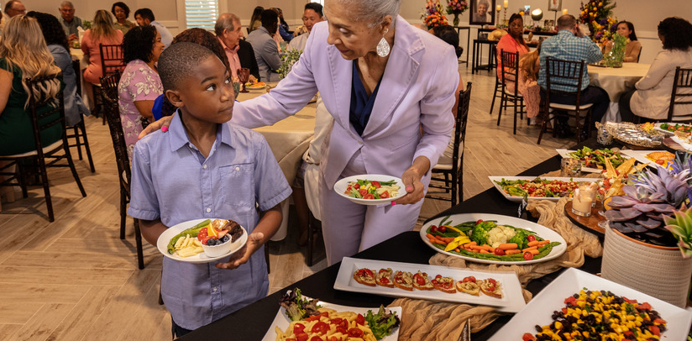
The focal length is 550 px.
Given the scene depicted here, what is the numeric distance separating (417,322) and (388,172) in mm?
725

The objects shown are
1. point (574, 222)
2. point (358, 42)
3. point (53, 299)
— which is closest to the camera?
point (358, 42)

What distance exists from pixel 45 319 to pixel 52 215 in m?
1.35

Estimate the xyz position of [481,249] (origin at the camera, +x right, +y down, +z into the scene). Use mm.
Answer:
(396, 232, 1594)

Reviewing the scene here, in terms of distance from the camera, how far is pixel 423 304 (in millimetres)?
1314

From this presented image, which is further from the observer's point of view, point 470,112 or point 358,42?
point 470,112

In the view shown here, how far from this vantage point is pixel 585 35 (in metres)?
7.00

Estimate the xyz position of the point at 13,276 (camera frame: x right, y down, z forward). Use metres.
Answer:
(-1.88, 0.60, 3.06)

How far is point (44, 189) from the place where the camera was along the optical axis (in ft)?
12.2

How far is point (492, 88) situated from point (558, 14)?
3.23 meters

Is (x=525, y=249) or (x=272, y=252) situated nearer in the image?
(x=525, y=249)

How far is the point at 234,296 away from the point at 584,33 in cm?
666

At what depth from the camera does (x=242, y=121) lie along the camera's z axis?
187cm

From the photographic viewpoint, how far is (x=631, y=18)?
402 inches

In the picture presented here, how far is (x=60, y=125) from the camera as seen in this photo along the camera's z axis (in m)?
4.22

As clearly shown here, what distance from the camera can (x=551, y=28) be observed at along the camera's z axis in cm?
1054

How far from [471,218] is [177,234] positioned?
96 cm

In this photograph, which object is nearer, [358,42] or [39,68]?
[358,42]

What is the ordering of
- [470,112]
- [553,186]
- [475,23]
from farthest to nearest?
[475,23] > [470,112] > [553,186]

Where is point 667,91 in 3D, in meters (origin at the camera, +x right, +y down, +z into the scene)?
(3.07, -0.75, 5.26)

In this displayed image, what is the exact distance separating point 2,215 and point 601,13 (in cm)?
697

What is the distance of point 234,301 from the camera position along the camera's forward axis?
1.62m

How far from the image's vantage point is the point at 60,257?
130 inches
